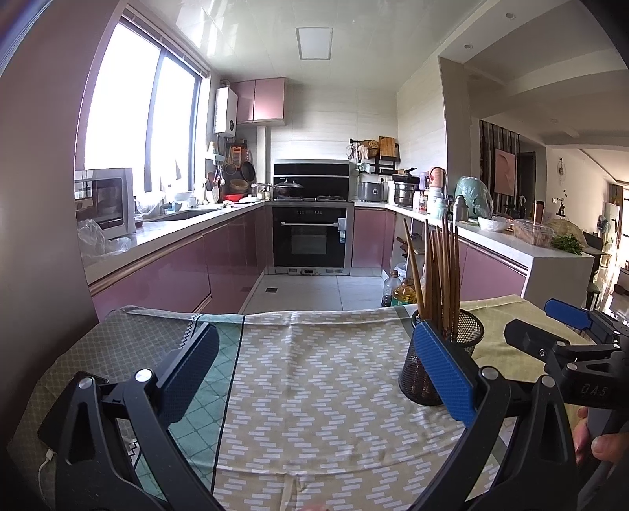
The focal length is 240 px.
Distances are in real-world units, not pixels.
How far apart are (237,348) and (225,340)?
0.086ft

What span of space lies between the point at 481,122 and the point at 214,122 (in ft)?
12.119

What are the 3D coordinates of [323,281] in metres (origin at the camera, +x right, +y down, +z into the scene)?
(0.073, 0.275, 2.458)

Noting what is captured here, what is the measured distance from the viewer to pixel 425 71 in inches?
65.04

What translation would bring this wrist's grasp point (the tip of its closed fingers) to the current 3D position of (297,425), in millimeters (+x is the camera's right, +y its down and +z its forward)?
(-20, 147, 80)

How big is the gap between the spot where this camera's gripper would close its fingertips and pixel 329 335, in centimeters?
26.3

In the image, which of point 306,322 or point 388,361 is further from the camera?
point 306,322

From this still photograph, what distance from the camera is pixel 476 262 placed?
2.947ft

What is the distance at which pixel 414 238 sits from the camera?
1.779m

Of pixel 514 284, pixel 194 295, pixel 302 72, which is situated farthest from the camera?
pixel 302 72

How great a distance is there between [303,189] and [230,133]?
106.8 centimetres

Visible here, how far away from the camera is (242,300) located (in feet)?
5.747

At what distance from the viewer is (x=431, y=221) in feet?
4.385

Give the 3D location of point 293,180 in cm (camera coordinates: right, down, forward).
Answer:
(-26.3, -86.0, 271.9)

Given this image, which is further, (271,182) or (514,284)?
(271,182)

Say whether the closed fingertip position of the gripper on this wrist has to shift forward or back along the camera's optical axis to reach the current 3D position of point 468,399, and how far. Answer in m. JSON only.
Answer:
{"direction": "back", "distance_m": 0.075}

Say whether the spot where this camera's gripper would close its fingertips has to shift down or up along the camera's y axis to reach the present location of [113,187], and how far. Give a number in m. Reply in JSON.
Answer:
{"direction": "up", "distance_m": 0.262}

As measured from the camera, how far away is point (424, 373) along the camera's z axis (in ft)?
0.746

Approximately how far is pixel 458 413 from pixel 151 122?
205.7cm

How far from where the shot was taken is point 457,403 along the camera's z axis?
61mm

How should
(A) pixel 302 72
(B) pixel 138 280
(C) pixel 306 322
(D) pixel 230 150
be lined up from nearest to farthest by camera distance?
(C) pixel 306 322 → (B) pixel 138 280 → (A) pixel 302 72 → (D) pixel 230 150

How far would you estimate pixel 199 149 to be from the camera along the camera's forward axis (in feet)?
6.732

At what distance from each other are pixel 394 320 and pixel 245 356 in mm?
260

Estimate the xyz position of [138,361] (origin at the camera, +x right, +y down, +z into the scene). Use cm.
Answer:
(-26.1, 15.7, 25.8)

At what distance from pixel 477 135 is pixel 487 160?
0.406m

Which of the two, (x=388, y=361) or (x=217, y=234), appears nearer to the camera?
(x=388, y=361)

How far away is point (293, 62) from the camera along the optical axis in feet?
6.290
